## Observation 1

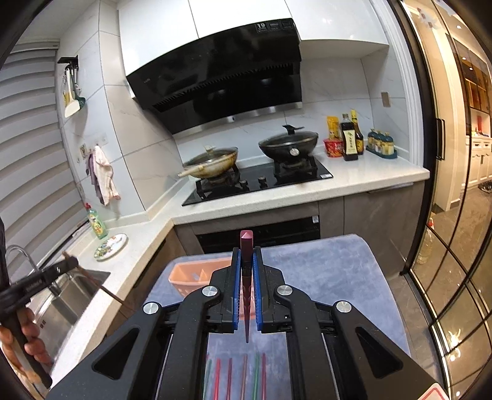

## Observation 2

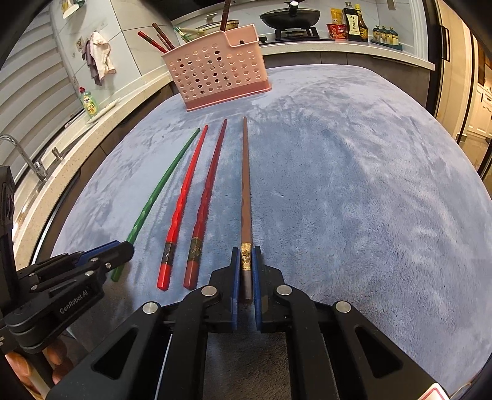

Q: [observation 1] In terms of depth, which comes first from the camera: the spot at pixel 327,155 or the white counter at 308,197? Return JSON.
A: {"answer": "white counter at 308,197"}
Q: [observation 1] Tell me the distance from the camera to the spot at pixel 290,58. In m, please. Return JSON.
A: {"answer_m": 0.687}
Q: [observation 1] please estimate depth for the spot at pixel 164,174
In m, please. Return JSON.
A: {"answer_m": 1.092}
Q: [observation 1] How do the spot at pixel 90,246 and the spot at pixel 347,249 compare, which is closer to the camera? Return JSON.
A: {"answer": "spot at pixel 347,249"}
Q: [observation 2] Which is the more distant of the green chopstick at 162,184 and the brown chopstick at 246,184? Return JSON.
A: {"answer": "green chopstick"}
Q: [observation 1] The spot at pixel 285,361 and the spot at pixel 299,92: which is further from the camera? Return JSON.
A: {"answer": "spot at pixel 299,92"}
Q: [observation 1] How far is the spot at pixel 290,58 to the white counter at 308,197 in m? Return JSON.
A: {"answer_m": 0.672}
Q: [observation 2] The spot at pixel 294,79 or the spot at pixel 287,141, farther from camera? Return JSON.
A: {"answer": "spot at pixel 294,79"}
